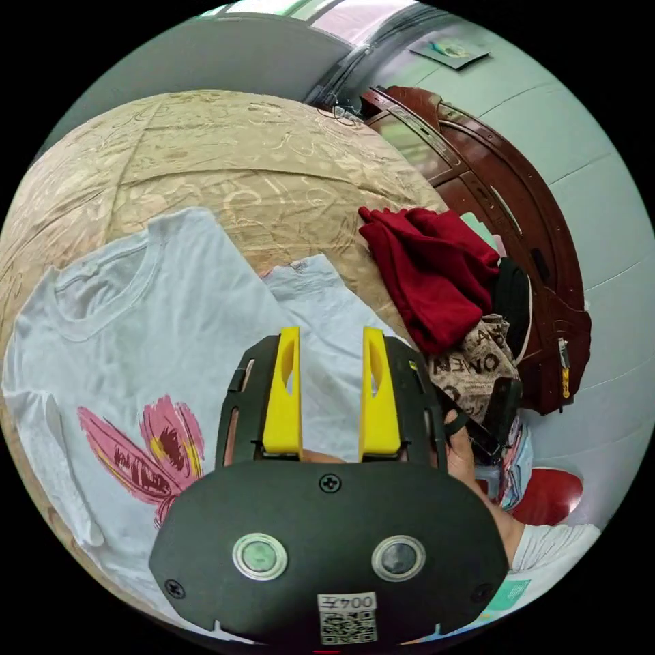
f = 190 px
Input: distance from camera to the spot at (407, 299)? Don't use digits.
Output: three hundred twenty-six millimetres
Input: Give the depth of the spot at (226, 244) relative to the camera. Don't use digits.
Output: two hundred one millimetres
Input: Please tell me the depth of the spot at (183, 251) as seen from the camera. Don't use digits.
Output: one hundred seventy-seven millimetres
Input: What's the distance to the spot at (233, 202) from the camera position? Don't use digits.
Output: two hundred thirty-four millimetres
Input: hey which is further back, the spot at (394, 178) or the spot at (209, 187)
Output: the spot at (394, 178)
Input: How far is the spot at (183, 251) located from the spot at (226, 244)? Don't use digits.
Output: fifty-four millimetres
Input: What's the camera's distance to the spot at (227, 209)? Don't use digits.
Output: two hundred twenty-six millimetres
